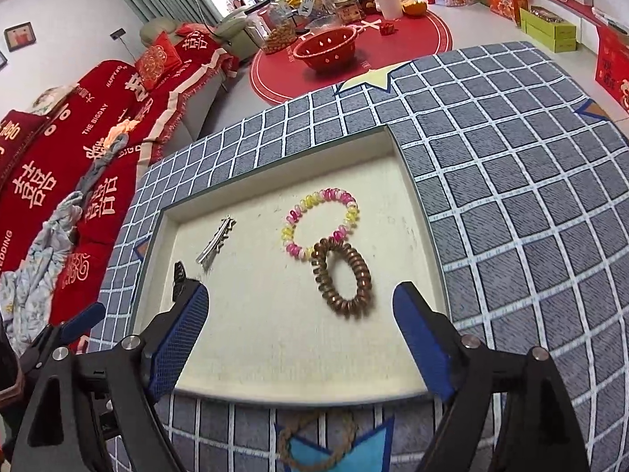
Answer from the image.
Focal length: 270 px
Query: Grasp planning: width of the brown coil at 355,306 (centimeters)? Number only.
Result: 3.8
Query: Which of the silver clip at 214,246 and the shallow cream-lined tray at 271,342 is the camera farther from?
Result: silver clip
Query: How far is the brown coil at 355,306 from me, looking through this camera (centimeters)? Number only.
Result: 18.0
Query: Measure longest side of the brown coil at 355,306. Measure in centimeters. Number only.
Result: 6.3
